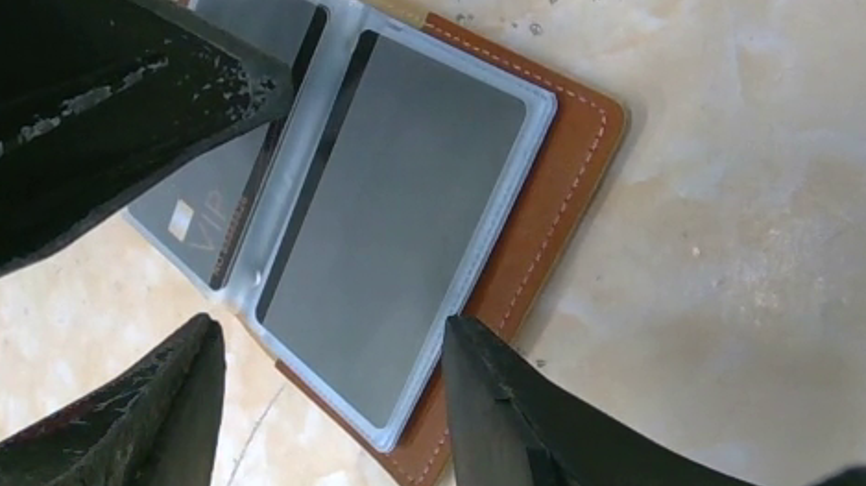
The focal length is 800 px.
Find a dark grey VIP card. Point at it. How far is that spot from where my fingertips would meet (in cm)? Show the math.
Where the fingertips would meet: at (335, 326), depth ≈ 14.9 cm
Dark grey VIP card: at (423, 126), depth ≈ 18.8 cm
Ahead = object depth - fingertip depth = 18.8 - 14.9 = 3.9 cm
Right of the fingertips ≈ 2.0 cm
Down from the fingertips ≈ -4.1 cm
Straight-line distance = sqrt(ahead^2 + right^2 + down^2) = sqrt(3.9^2 + 2.0^2 + (-4.1)^2) = 6.0 cm
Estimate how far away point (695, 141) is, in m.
0.160
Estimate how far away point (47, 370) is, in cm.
31.7
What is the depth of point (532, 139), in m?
0.170
